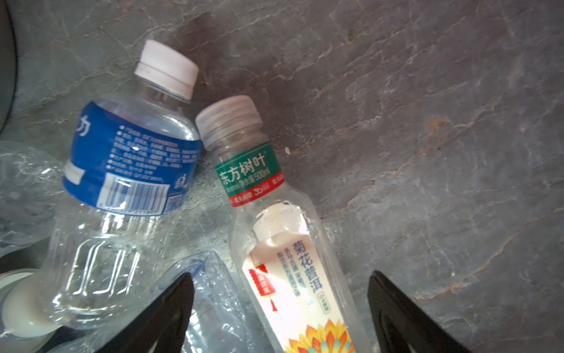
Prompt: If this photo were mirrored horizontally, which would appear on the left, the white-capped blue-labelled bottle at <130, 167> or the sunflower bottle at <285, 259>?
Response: the sunflower bottle

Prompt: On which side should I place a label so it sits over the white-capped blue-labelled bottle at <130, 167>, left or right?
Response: left

